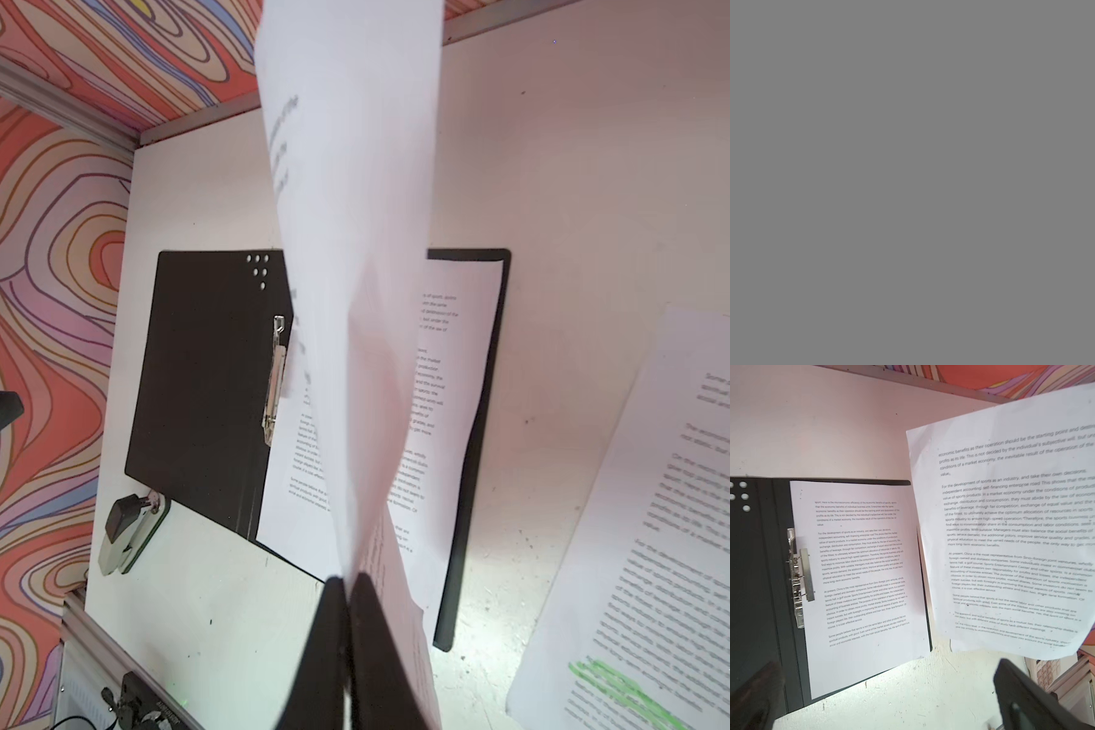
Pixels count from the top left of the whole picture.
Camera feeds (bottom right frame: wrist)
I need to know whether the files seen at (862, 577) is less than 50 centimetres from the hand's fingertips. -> Yes.
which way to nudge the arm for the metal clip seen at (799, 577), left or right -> Left.
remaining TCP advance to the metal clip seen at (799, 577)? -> 198 millimetres.
